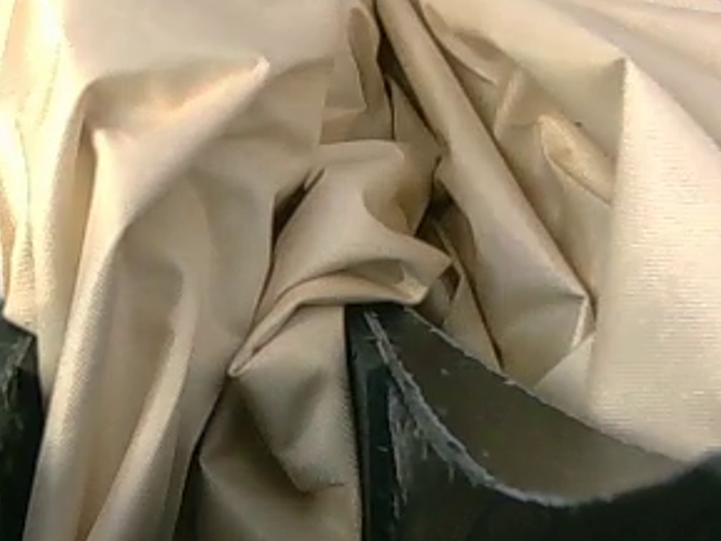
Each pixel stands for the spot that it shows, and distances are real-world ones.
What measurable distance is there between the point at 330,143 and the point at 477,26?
2.9 centimetres

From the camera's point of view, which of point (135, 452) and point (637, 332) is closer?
point (135, 452)

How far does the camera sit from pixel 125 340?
3.93 inches

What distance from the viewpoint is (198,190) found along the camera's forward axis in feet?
0.338

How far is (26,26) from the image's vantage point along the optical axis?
4.13 inches

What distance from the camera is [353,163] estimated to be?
120 millimetres

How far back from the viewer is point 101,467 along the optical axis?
9.9 cm

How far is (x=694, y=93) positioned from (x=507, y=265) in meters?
0.037

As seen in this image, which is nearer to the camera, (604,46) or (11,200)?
(11,200)

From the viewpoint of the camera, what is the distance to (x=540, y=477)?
2.76 inches

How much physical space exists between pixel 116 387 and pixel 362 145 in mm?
44

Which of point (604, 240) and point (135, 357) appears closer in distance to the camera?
point (135, 357)

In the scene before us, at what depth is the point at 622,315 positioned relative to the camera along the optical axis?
0.407 feet

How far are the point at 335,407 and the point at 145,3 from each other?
4.9 cm

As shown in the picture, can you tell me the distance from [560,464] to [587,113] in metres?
0.068

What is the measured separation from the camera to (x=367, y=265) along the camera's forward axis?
0.117 metres

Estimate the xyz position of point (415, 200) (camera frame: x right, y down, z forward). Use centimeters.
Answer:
(0.7, -1.0, 13.7)

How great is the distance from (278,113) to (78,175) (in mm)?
23

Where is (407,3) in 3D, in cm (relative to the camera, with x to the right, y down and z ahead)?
(0.7, -3.9, 14.3)

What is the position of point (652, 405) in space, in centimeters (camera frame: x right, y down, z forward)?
(3.4, 1.5, 12.3)

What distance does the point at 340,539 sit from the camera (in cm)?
11.1
